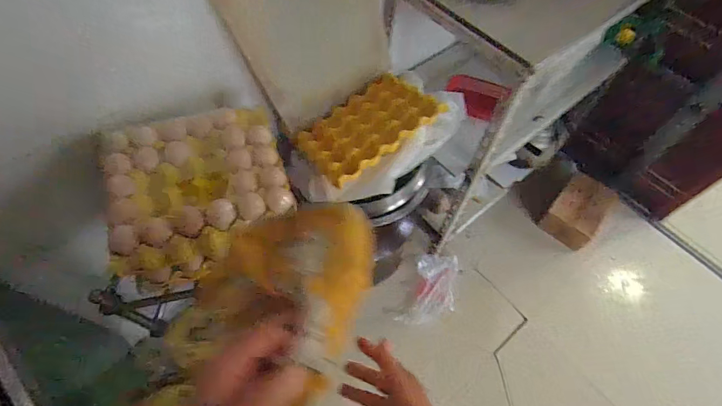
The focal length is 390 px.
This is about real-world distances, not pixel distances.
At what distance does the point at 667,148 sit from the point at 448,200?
3.090ft

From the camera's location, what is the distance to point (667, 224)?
1652 mm

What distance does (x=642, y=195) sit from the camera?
1690mm

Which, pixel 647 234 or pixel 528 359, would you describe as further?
pixel 647 234

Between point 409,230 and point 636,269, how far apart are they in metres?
1.061

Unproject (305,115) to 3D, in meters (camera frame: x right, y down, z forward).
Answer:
(-0.137, -0.215, 0.947)

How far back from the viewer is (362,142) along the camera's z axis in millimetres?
837

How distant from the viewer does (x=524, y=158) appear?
1471 mm

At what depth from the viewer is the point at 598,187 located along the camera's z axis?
5.104ft

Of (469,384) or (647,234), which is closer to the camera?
(469,384)

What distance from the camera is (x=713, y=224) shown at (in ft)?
4.738

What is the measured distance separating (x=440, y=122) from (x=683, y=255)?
148.5cm

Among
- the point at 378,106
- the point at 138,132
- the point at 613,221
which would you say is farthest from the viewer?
the point at 613,221

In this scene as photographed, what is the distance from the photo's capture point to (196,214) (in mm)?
623

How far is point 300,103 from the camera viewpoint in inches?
36.76

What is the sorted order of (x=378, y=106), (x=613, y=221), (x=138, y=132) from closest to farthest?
1. (x=138, y=132)
2. (x=378, y=106)
3. (x=613, y=221)

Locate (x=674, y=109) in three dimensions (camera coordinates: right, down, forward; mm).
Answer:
(1141, -340, 1406)

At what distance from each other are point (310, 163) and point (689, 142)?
55.94 inches

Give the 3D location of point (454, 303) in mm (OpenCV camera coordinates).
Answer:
(346, 372, 1437)

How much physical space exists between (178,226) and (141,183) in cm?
10.6

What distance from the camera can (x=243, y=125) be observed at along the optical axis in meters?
0.731

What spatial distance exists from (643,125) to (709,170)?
27.9 centimetres

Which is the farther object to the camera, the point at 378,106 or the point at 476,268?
the point at 476,268
